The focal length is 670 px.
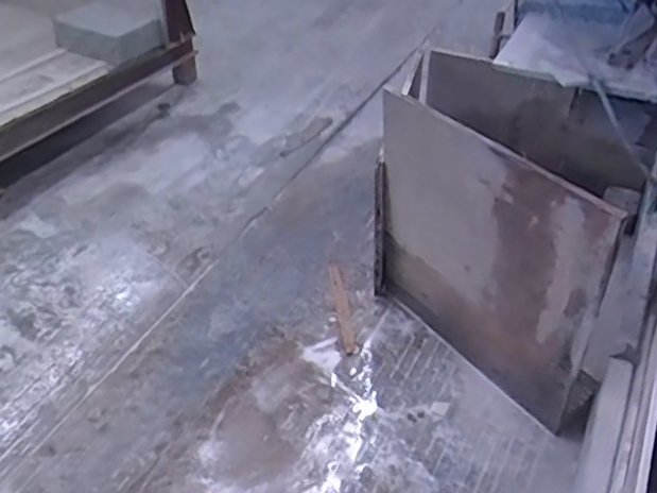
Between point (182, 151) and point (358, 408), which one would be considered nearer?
point (358, 408)

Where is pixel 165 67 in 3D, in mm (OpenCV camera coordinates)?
(-552, -604, 2249)

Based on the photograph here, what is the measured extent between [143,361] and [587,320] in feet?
3.196

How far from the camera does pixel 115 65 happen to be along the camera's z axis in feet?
6.723

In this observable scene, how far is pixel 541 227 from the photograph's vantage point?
1.148 m

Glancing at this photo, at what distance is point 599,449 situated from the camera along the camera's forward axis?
114.5cm

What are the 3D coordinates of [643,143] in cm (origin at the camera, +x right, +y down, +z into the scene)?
(57.8, -18.8, 122.1)

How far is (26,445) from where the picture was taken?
138.9 centimetres

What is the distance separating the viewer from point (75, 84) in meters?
2.018

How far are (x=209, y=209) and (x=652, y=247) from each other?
46.15 inches

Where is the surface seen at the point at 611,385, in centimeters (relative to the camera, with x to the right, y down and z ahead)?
(52.3, 25.6, 122.9)

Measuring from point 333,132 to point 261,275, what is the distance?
2.153ft

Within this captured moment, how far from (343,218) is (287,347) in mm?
452

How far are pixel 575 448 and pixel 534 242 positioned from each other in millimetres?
488

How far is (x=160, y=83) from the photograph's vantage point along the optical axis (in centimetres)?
227.9

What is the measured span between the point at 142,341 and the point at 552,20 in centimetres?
112.1

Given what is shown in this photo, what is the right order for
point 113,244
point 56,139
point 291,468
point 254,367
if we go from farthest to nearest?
1. point 56,139
2. point 113,244
3. point 254,367
4. point 291,468

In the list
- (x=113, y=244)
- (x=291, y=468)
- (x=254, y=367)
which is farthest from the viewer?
(x=113, y=244)

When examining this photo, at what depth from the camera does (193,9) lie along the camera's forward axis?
100.95 inches

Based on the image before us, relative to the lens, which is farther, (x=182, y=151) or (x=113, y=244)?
(x=182, y=151)

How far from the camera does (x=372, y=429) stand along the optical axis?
141.3 cm

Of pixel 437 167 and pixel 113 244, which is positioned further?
pixel 113 244

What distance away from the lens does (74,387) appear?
59.06 inches
